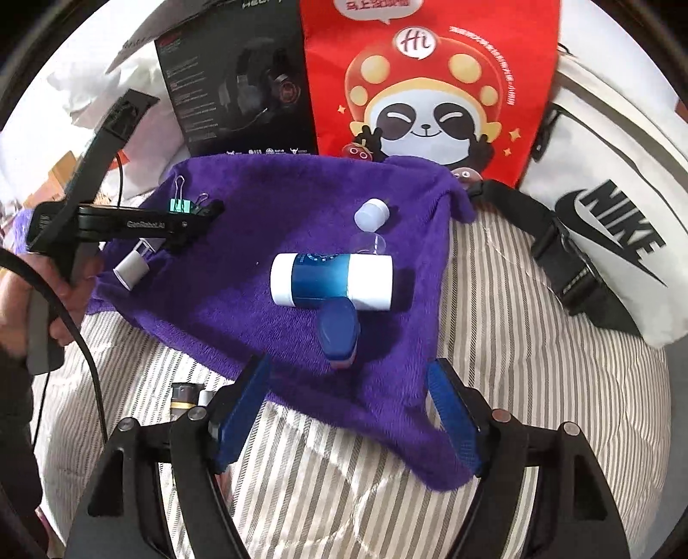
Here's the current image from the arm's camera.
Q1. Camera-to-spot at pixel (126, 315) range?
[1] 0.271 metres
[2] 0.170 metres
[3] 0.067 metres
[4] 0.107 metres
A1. [2]

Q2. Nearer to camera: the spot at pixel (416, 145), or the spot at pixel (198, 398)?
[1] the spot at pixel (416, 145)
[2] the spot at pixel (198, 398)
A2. [2]

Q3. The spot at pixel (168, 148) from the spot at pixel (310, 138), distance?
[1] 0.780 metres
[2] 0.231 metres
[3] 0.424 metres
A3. [2]

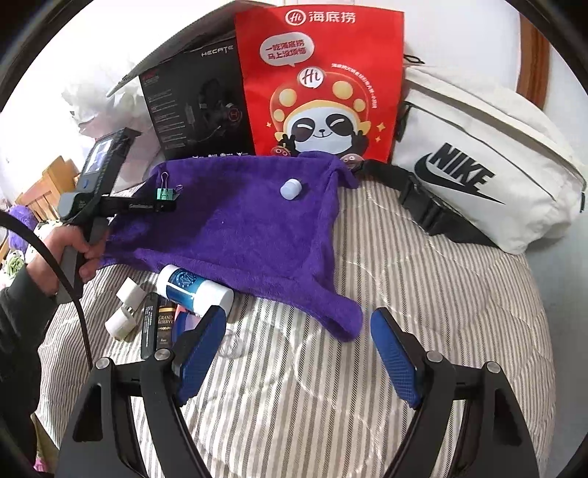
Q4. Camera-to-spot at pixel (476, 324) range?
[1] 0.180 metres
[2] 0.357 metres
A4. [1]

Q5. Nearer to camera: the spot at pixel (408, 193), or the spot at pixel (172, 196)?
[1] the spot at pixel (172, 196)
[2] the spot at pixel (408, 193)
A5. [2]

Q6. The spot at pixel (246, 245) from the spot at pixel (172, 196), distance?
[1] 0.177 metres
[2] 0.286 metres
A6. [1]

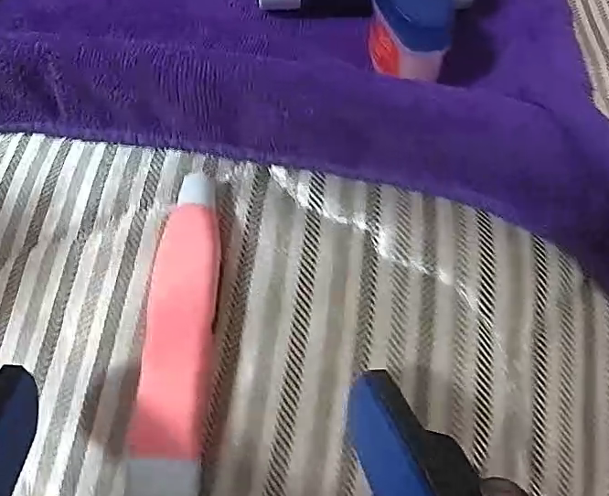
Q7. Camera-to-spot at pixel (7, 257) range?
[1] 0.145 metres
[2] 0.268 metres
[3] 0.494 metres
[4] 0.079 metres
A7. [1]

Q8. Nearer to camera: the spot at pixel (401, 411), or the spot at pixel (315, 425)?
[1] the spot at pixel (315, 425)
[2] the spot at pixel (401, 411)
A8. [2]

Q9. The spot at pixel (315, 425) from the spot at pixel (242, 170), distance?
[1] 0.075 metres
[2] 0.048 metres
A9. [1]

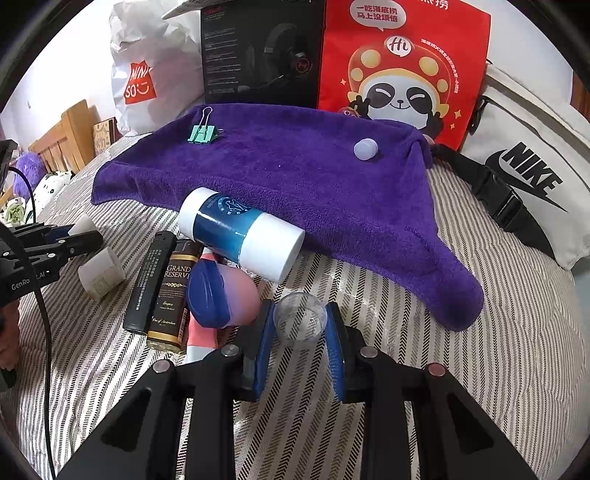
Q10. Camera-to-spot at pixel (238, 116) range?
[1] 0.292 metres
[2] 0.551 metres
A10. [1]

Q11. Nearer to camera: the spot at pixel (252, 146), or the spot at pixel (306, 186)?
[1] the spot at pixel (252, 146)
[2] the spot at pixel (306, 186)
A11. [2]

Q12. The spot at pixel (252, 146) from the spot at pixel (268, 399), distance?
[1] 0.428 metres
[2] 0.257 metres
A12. [2]

